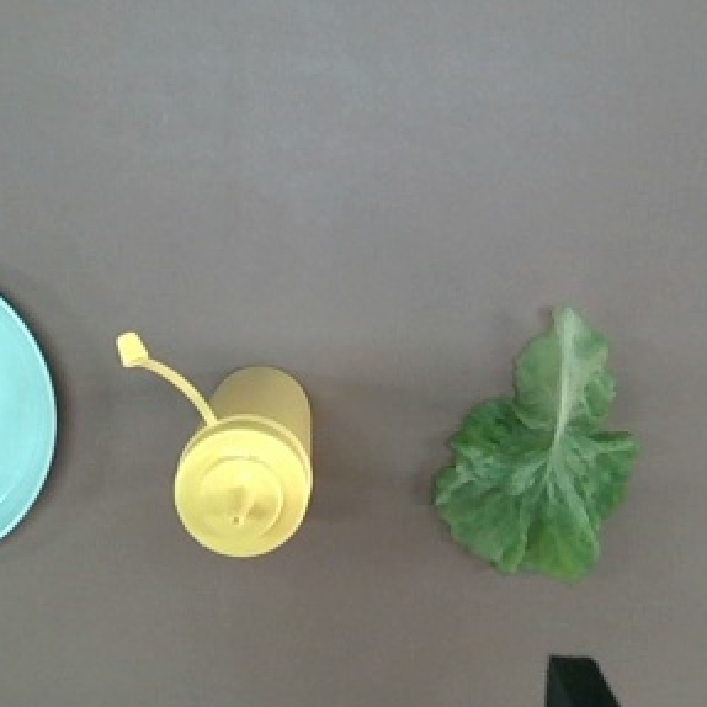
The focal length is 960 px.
Judging by the image, how wide do you think the crinkly green lettuce leaf is (cm)? Just the number.
10.5
Now determine: the crinkly green lettuce leaf or the yellow squeeze bottle, which is farther from the camera?
crinkly green lettuce leaf
